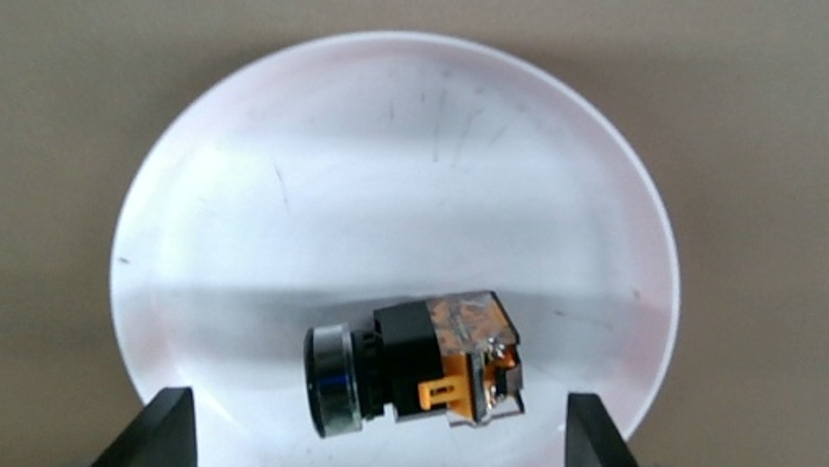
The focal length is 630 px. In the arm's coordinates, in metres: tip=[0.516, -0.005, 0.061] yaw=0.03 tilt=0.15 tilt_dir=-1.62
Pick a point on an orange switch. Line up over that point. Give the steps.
Orange switch: at (416, 373)
Where the gripper would land: (393, 340)
Offset right in the picture ~ 0.007 m
Offset up in the picture ~ -0.008 m
Picture right, in the arm's axes = (cos(yaw), sin(yaw)) = (cos(0.03), sin(0.03)) = (1.000, 0.030)
Picture up, in the arm's axes = (-sin(yaw), cos(yaw)) = (-0.030, 1.000)
Move = offset right * picture right + offset up * picture up = 0.007 * (1.000, 0.030) + (-0.008) * (-0.030, 1.000) = (0.007, -0.008) m
New position = tip + move = (0.516, -0.005) + (0.007, -0.008) = (0.523, -0.013) m
Length of the move = sqrt(0.007**2 + (-0.008)**2) = 0.011 m
Lined up to begin with (within 0.02 m)? 0.011 < 0.02, so yes
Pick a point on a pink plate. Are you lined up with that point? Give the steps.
Pink plate: at (394, 175)
Where the gripper would land: (393, 340)
Offset right in the picture ~ 0.000 m
Offset up in the picture ~ 0.046 m
Picture right, in the arm's axes = (cos(yaw), sin(yaw)) = (cos(0.03), sin(0.03)) = (1.000, 0.030)
Picture up, in the arm's axes = (-sin(yaw), cos(yaw)) = (-0.030, 1.000)
Move = offset right * picture right + offset up * picture up = 0.000 * (1.000, 0.030) + 0.046 * (-0.030, 1.000) = (-0.001, 0.046) m
New position = tip + move = (0.516, -0.005) + (-0.001, 0.046) = (0.515, 0.041) m
Length of the move = sqrt((-0.001)**2 + 0.046**2) = 0.046 m
Lined up (within 0.02 m)? 0.046 >= 0.02, so no
